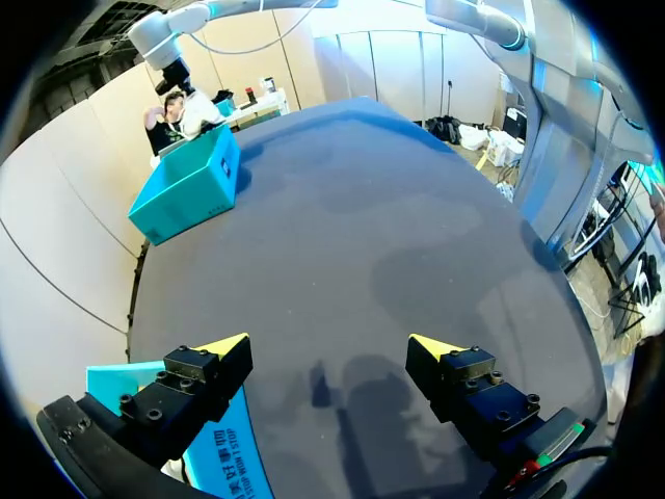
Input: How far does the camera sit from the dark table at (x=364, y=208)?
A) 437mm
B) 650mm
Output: A
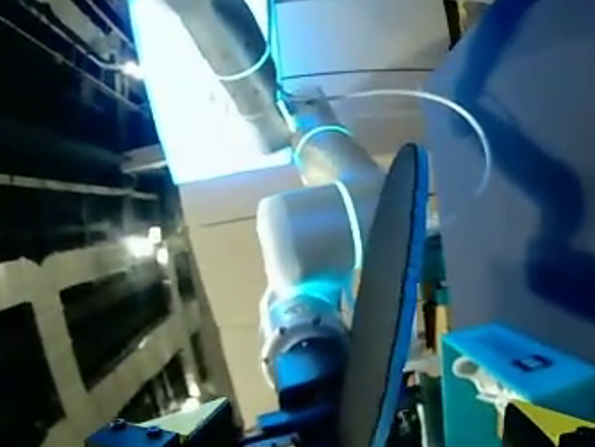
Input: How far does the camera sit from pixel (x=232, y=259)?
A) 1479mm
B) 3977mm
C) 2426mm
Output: C
